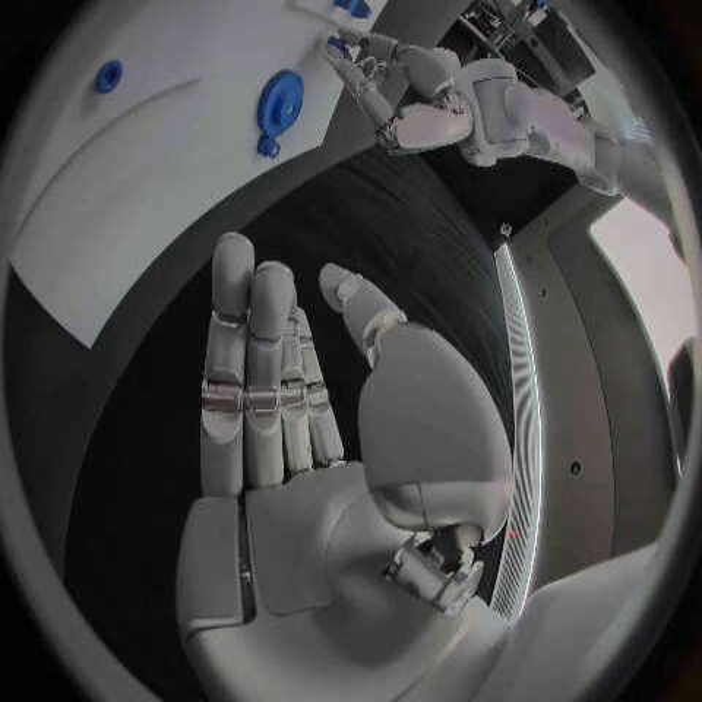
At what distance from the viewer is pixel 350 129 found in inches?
13.20

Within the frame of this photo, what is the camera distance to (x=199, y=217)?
14.5 cm

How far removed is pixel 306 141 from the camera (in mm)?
226

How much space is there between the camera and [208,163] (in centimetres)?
11.4

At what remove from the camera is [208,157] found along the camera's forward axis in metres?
0.110

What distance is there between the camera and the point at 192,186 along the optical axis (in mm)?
114

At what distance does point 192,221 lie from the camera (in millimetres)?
138

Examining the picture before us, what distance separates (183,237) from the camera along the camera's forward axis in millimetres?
144
